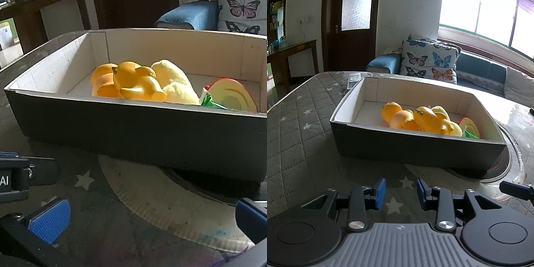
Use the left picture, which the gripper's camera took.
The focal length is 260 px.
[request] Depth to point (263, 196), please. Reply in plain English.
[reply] The camera is separated from point (263, 196) by 19.2 centimetres.
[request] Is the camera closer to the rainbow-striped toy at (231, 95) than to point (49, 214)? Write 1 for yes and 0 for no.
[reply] 0
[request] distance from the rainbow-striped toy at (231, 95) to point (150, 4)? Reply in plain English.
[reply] The actual distance between the rainbow-striped toy at (231, 95) and point (150, 4) is close to 226.8 centimetres.
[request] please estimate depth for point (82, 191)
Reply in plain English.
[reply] The camera depth at point (82, 191) is 22.7 centimetres.
